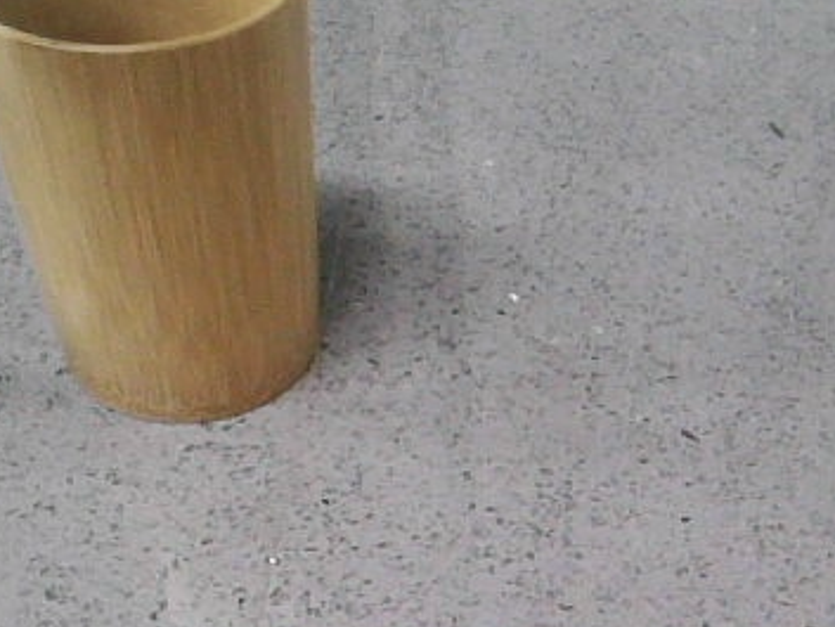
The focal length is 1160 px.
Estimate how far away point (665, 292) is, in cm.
41.1
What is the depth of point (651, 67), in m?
0.498
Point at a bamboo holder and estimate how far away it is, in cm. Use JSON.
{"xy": [126, 3], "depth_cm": 31.5}
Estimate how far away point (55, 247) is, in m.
0.297
